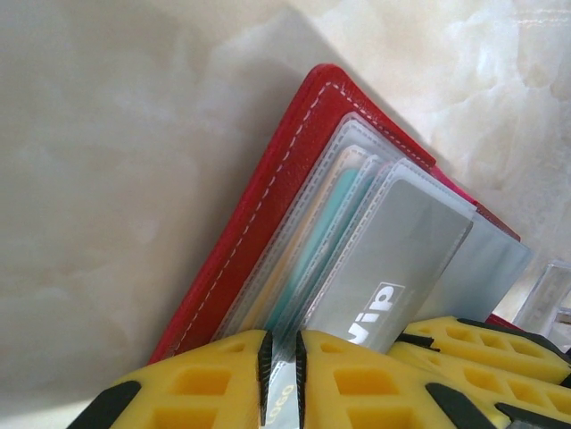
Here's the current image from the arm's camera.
Quick one: depth of the beige card located at (278, 269)?
Answer: 8.0 cm.
How far apart, point to point, are the card holder located at (260, 206) and the teal card located at (317, 242)?
Answer: 1.8 cm.
Compute the depth of the teal card located at (317, 242) in camera coordinates.
Answer: 8.1 cm.
Of the point at (461, 21) and the card holder located at (260, 206), which one is farther from the camera?
Answer: The point at (461, 21).
what depth is the point at (538, 361) at
Answer: 12.4 cm.
How far back from the lens is the point at (166, 98)?
Answer: 6.5 cm.
